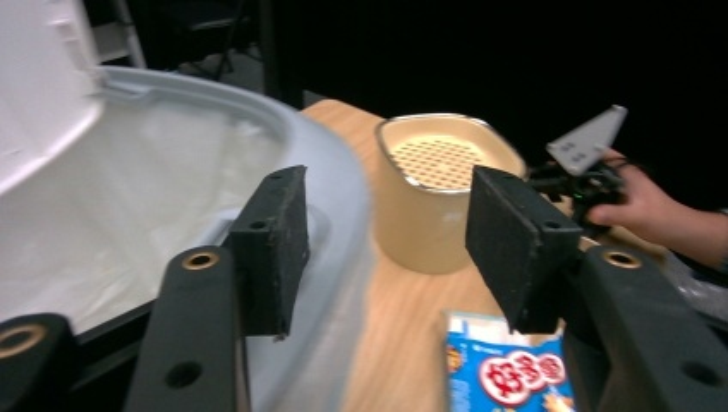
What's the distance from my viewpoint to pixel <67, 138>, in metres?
~0.190 metres

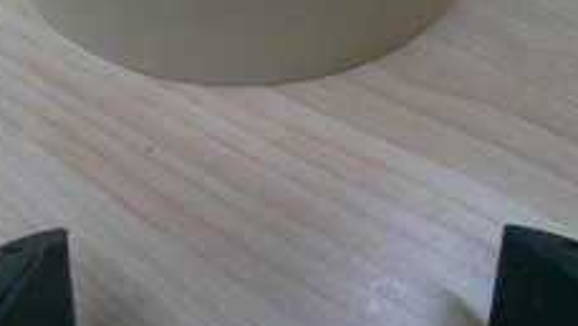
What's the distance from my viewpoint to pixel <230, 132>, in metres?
~0.128 metres

